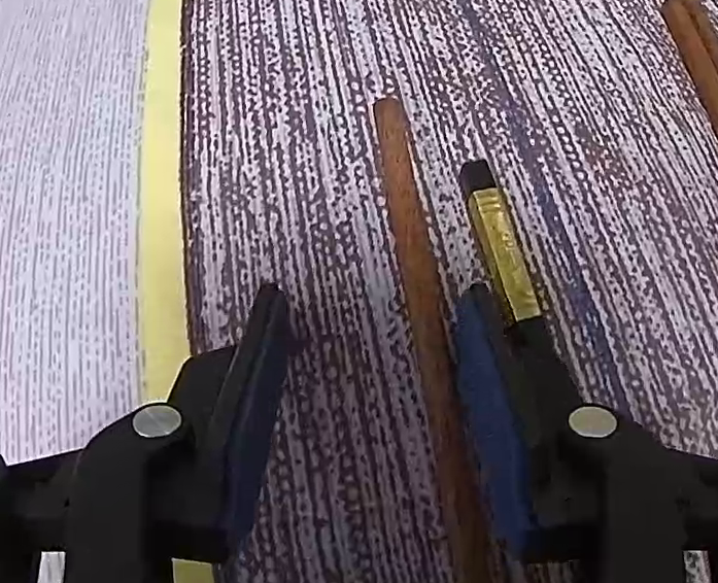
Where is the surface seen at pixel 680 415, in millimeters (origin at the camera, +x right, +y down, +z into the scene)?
(69, 31, 125)

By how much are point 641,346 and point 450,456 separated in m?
0.049

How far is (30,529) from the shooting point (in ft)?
0.228

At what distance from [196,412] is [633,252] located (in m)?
0.106

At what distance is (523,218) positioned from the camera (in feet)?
0.479

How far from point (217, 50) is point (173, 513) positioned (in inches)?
5.29

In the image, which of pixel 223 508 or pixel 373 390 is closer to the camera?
pixel 223 508

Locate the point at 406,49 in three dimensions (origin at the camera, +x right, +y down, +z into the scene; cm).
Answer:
(1.3, -6.7, 16.7)

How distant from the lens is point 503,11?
6.87 inches

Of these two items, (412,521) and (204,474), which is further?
(412,521)

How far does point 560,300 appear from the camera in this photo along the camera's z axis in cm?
13.7

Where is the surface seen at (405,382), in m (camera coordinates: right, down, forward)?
(0.009, 0.019, 0.130)

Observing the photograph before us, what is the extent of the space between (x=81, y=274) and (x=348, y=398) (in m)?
0.067

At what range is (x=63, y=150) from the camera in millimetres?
151

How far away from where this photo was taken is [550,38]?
0.170 m

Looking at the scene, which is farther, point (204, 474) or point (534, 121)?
point (534, 121)

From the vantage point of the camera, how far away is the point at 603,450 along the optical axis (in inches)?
2.93

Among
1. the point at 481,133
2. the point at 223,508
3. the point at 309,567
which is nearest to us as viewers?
the point at 223,508

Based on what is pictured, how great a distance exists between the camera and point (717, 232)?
0.471 ft

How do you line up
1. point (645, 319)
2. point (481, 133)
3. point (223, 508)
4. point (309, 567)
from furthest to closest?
point (481, 133) > point (645, 319) > point (309, 567) > point (223, 508)

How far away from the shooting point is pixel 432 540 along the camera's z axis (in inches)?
4.60

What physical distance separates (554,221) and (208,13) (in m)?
0.116

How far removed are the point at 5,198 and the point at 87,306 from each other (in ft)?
0.133
